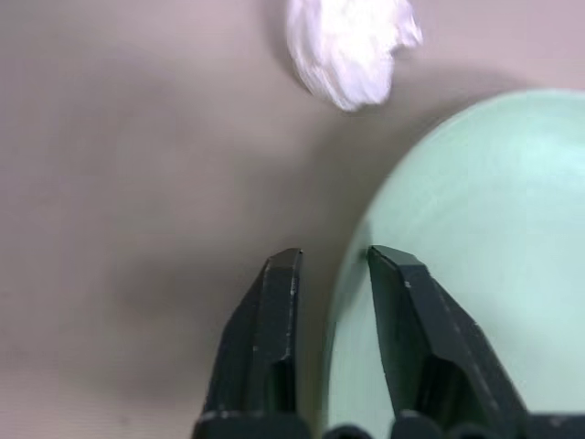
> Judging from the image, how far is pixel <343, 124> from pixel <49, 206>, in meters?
0.090
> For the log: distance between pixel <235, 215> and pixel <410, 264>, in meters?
0.051
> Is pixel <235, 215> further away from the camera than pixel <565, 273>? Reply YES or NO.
NO.
